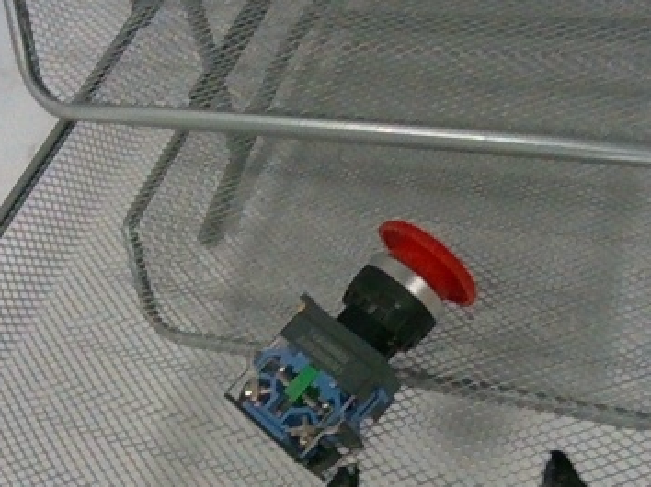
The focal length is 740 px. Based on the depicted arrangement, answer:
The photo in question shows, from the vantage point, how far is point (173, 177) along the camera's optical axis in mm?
360

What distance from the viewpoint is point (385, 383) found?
0.724 ft

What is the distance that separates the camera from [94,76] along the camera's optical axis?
0.27m

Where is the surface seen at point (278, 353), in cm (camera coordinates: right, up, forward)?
(-1.4, -3.4, 22.3)

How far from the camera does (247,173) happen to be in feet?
1.45

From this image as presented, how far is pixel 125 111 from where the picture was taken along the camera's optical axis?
0.25 meters

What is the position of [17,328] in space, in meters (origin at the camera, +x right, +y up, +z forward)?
(-0.113, -0.032, 0.272)

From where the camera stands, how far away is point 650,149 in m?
0.19

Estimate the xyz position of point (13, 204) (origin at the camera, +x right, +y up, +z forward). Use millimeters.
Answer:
(-113, 14, 273)

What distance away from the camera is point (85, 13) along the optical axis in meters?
0.30

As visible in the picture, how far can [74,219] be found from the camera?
0.30m

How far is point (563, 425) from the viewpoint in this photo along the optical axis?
30.1 cm
